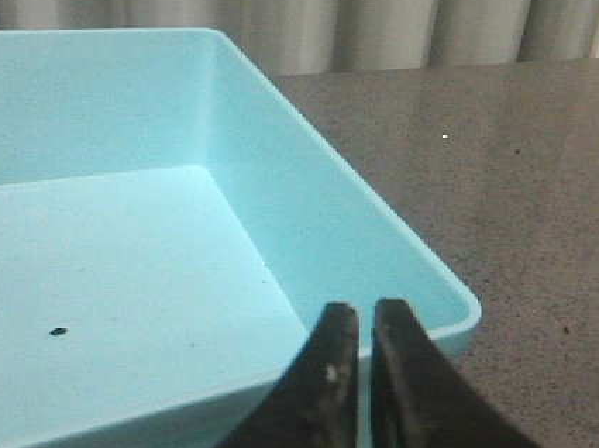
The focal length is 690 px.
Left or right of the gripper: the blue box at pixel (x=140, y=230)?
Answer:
left
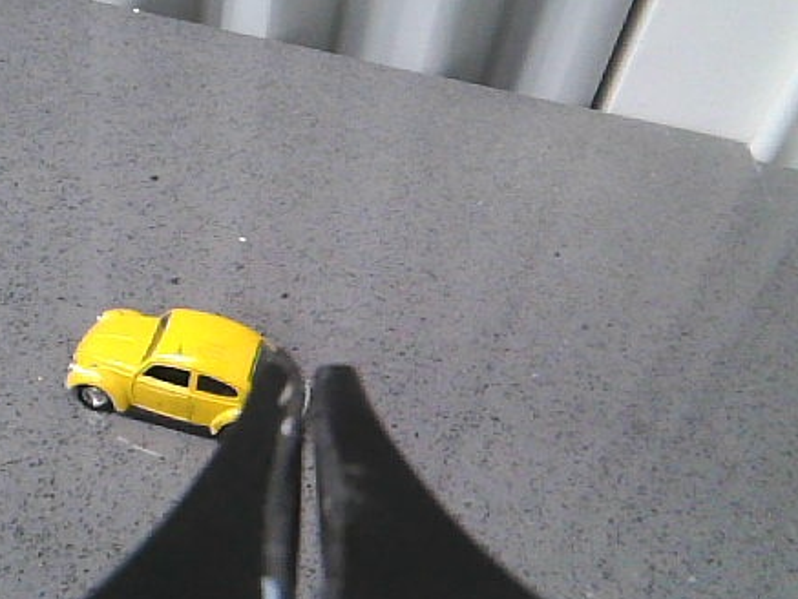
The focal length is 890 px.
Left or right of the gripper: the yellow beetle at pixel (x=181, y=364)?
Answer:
left
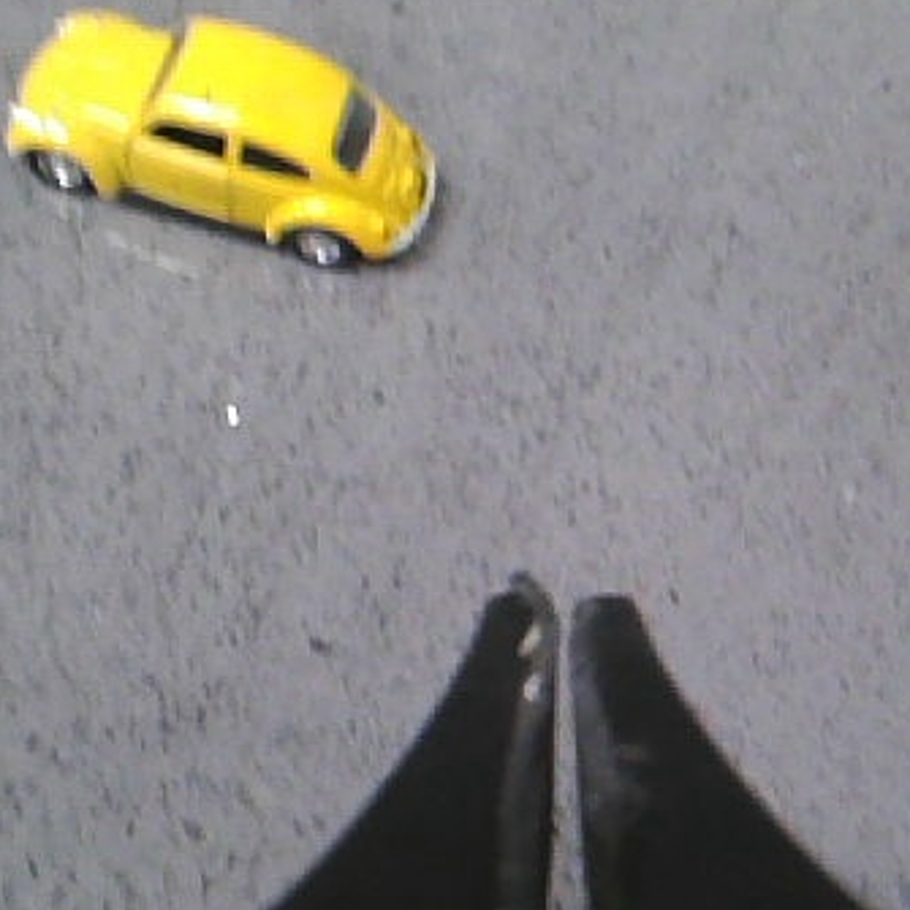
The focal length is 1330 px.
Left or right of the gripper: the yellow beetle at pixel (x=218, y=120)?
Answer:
left
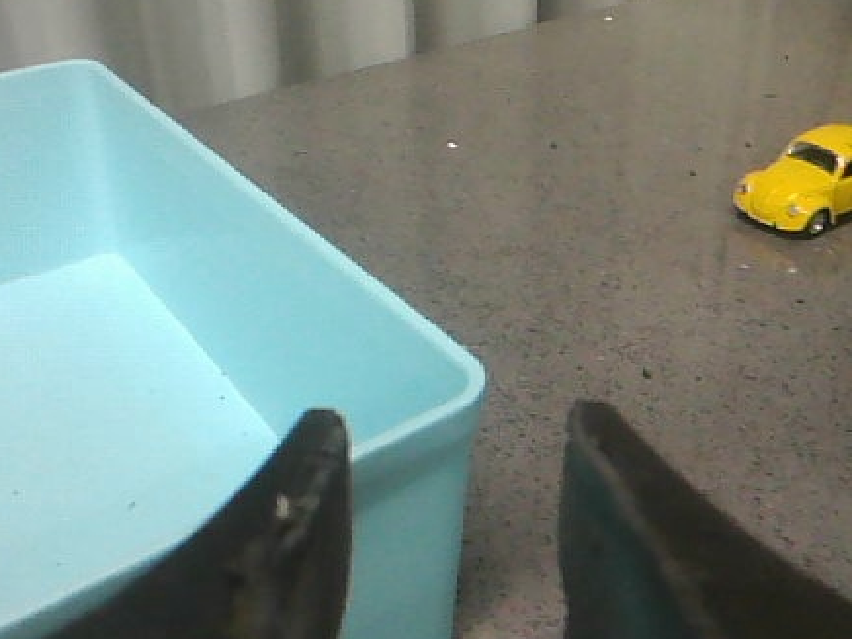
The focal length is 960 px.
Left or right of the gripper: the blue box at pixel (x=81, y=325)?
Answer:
left
